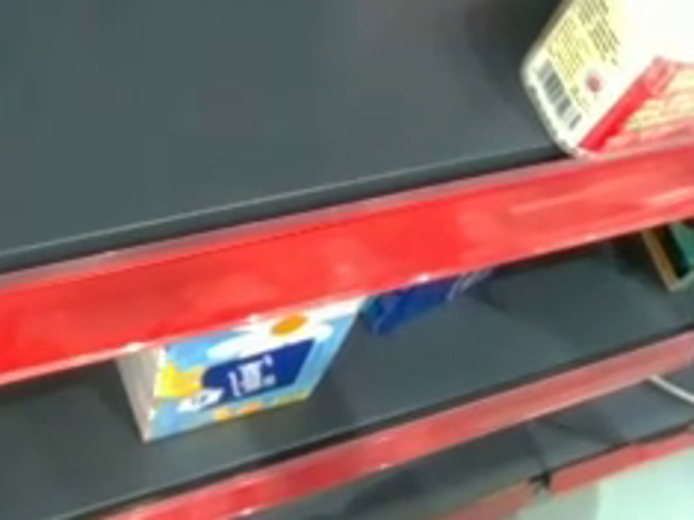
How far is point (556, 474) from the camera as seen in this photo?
3.996ft

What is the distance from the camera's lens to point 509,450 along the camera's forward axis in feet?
3.956

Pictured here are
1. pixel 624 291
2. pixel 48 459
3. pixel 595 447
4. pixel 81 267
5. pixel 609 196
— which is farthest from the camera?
pixel 595 447

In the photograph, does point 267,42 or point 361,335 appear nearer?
point 267,42

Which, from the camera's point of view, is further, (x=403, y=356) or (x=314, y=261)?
(x=403, y=356)

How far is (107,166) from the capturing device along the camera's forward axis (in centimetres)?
33.6

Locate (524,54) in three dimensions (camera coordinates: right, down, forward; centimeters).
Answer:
(7.4, -8.5, 41.6)

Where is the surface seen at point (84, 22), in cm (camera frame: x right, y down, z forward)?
(-9.9, -8.9, 36.2)

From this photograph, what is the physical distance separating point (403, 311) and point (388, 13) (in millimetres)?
417

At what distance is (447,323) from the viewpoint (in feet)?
2.720

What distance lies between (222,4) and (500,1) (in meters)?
0.122

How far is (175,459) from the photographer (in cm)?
71.2

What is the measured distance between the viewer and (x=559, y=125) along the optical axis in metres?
0.393

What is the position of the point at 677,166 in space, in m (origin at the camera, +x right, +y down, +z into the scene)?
(0.139, -0.039, 0.424)

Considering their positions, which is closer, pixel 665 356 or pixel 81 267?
pixel 81 267

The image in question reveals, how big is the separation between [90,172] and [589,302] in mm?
630

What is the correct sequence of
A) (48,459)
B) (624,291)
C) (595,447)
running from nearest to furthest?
(48,459)
(624,291)
(595,447)

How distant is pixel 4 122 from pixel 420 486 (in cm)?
90.6

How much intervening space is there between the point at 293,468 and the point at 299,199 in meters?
0.431

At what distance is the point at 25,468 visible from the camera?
2.227 ft

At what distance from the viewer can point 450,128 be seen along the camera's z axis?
1.266 feet

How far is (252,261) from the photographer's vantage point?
13.60 inches

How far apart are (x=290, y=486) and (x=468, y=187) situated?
0.435m
